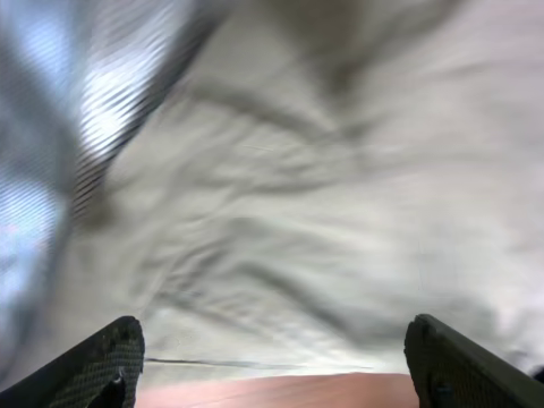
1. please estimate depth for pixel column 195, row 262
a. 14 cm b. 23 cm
a
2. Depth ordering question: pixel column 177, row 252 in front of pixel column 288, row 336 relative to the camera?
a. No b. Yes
b
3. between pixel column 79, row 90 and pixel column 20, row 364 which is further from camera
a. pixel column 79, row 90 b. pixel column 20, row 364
b
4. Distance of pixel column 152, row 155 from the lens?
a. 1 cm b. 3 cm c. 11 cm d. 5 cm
c
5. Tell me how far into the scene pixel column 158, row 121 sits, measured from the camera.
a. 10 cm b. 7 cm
a
